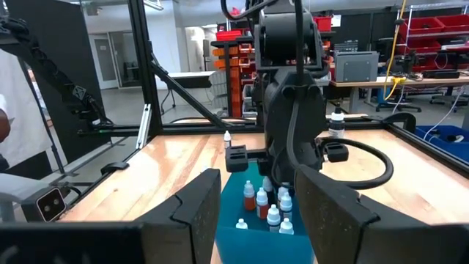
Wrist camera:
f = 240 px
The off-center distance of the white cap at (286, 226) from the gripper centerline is 5.5 centimeters right.
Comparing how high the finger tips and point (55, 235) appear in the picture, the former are higher.
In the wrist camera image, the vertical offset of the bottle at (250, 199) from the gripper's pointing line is 18.3 centimeters down.
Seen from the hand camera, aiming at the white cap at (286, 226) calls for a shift down.
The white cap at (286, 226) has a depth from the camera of 32.3 centimeters.
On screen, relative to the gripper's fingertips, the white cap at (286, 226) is lower.
